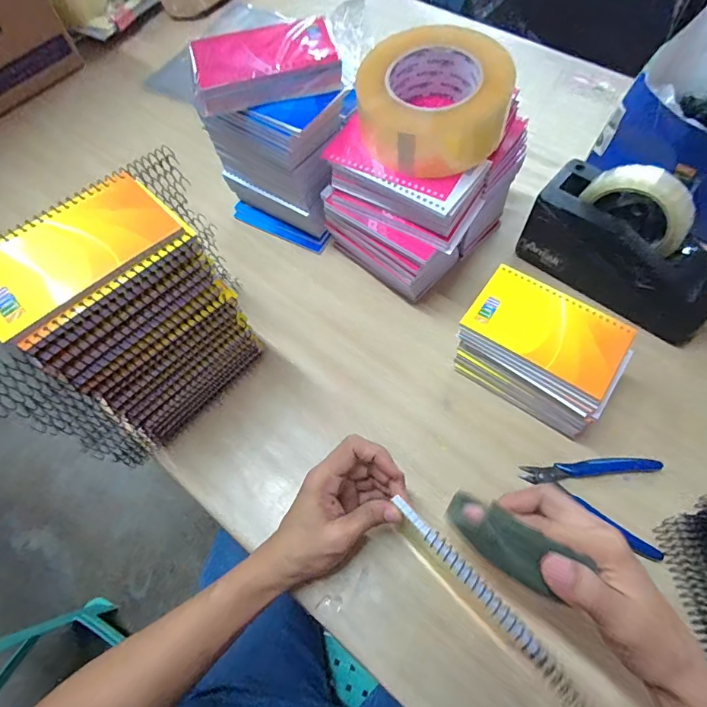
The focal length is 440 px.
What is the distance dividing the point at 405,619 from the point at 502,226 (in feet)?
1.532

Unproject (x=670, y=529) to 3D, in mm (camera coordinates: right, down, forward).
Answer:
(285, 158, 394)

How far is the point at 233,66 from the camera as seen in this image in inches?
16.63

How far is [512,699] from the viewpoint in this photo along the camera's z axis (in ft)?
1.158

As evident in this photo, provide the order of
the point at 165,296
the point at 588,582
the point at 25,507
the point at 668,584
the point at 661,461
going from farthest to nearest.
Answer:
the point at 25,507
the point at 661,461
the point at 668,584
the point at 165,296
the point at 588,582

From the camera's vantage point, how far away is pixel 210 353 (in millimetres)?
417

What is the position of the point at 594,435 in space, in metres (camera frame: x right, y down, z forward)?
(0.241, 0.082, 0.437)

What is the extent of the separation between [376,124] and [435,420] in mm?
297

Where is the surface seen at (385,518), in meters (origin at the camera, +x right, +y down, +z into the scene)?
(0.026, 0.131, 0.347)

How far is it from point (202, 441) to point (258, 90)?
35.3 cm

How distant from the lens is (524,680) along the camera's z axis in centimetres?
35.2

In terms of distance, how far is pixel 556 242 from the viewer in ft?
1.625

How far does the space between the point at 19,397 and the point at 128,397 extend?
8.2cm

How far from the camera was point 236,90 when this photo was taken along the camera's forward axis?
16.55 inches

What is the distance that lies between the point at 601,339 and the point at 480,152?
0.206 m

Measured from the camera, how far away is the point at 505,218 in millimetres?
574

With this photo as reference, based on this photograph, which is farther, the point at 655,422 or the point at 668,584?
the point at 655,422

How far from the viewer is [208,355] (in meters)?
0.416

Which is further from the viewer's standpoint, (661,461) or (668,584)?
(661,461)

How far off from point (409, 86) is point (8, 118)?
739mm

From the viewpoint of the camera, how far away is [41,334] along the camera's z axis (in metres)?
0.282

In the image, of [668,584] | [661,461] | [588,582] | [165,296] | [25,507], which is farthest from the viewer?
[25,507]

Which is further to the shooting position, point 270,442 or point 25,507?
point 25,507
